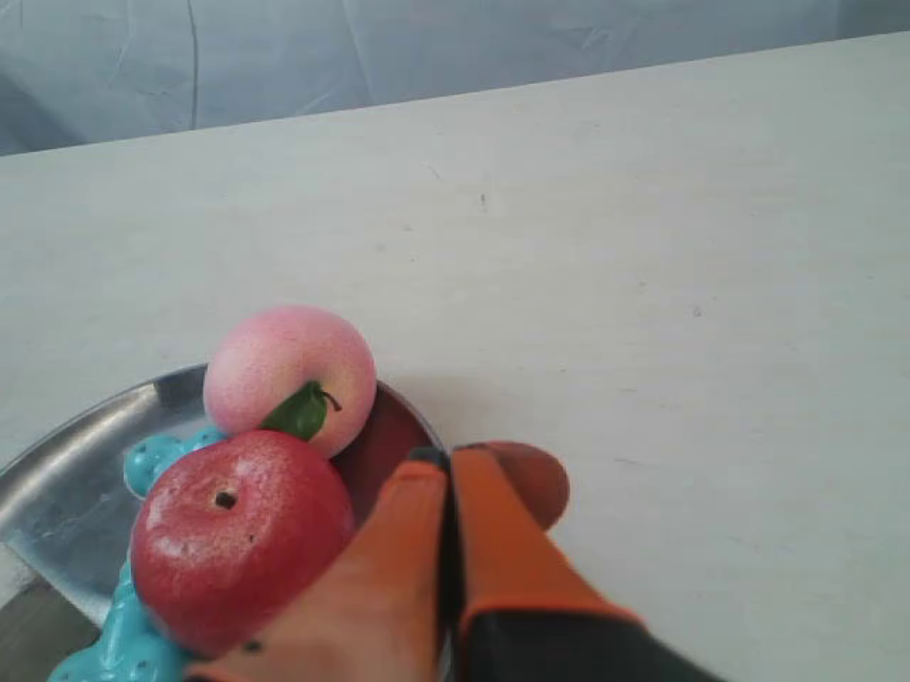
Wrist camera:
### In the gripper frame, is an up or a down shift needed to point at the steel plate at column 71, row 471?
down

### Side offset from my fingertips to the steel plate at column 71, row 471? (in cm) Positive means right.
-19.3

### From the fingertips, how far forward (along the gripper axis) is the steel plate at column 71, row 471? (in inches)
8.4

